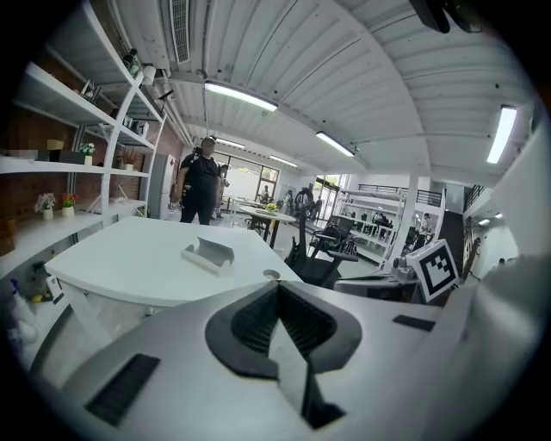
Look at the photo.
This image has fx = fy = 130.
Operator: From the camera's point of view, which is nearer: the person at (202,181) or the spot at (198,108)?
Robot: person at (202,181)
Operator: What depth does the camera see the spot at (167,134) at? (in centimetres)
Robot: 264.3
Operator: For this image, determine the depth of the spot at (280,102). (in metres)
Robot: 2.021
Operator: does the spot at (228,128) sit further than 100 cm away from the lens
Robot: yes
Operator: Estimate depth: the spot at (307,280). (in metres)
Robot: 0.976
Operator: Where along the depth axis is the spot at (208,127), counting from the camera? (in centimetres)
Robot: 316.7
